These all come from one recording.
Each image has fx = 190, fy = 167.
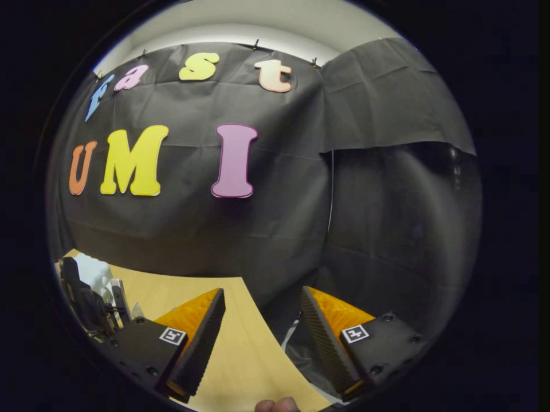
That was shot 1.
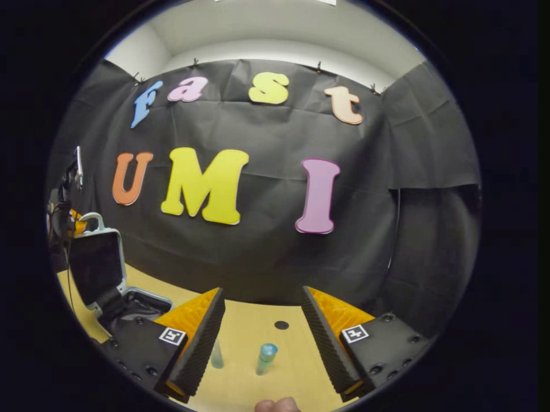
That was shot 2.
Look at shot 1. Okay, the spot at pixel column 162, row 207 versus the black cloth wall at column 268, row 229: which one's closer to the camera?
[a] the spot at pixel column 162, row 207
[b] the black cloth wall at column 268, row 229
a

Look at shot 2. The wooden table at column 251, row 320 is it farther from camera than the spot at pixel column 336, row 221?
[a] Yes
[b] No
b

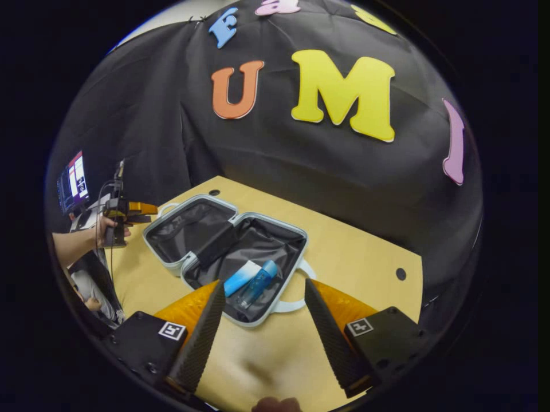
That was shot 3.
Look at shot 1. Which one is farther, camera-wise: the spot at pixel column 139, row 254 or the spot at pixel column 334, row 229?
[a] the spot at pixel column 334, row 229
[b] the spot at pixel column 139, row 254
a

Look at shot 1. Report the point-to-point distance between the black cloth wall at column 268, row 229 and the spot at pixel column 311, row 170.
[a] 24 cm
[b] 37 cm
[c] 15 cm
b

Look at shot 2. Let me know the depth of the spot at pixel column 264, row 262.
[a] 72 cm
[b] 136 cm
a

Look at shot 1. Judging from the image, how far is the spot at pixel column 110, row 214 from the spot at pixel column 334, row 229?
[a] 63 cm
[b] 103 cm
b

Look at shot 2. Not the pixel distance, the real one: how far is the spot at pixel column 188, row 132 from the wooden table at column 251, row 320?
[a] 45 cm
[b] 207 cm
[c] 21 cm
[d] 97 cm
d

